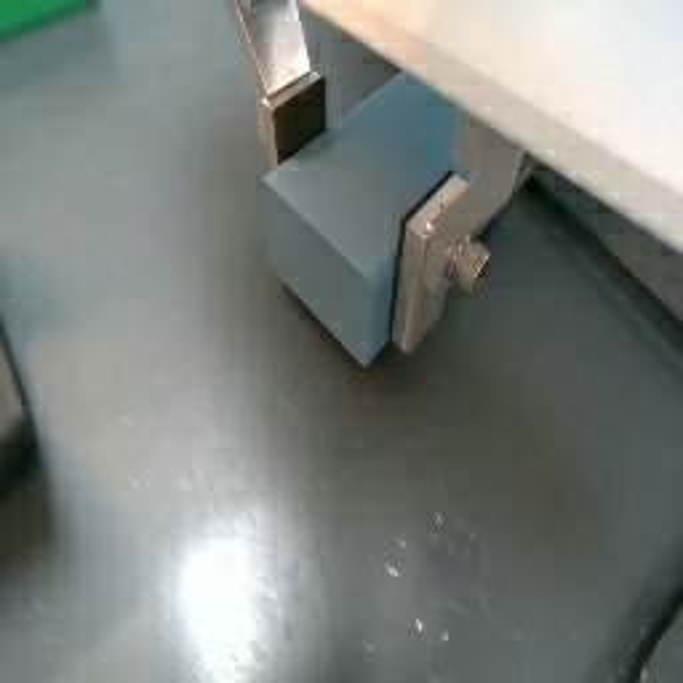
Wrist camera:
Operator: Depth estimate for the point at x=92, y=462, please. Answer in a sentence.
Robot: The picture puts the point at x=92, y=462 at a depth of 5.1 inches.
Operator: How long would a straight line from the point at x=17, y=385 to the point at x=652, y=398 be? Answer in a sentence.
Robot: As the crow flies, the point at x=17, y=385 to the point at x=652, y=398 is 8.7 inches.
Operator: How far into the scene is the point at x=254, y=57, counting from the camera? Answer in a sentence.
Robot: Measured from the camera, the point at x=254, y=57 is 5.0 inches away.
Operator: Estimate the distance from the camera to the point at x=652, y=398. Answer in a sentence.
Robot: The camera is separated from the point at x=652, y=398 by 5.9 inches.
